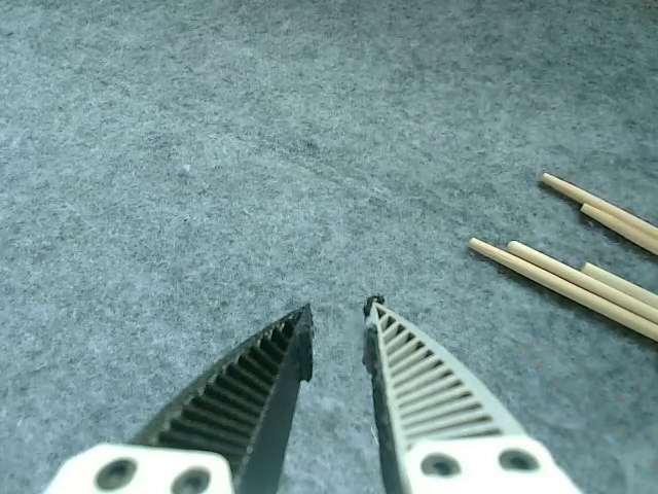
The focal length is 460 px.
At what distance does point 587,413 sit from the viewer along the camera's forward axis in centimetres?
16.4

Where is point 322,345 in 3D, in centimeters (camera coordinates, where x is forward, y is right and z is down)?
(17.7, -0.2, 3.8)

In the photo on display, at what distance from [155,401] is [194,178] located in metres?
0.10

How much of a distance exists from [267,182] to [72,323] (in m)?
0.10

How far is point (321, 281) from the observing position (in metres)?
0.19

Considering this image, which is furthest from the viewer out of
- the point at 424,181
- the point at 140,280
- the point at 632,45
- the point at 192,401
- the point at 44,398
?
the point at 632,45

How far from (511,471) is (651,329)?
0.471ft

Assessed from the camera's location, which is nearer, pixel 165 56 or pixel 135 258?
pixel 135 258

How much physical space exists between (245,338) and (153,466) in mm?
107

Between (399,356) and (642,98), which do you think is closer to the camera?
(399,356)

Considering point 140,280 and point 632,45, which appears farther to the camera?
point 632,45

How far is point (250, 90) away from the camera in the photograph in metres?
0.24

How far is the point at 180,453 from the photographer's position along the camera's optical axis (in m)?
0.08

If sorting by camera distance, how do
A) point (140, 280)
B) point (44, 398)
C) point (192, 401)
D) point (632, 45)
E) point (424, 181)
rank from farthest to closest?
point (632, 45) > point (424, 181) > point (140, 280) > point (44, 398) > point (192, 401)

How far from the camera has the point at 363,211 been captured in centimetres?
20.6

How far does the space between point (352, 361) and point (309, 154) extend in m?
0.10

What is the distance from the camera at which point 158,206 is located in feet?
0.69

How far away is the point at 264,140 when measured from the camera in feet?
0.74

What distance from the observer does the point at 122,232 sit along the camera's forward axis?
7.99 inches

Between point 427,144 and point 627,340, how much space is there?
0.12 m

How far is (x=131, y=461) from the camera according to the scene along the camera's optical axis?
74 mm

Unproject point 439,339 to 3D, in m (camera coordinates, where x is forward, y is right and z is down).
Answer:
(0.178, 0.042, 0.035)

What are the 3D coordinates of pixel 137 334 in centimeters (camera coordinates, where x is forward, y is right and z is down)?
(18.1, -7.4, 3.4)
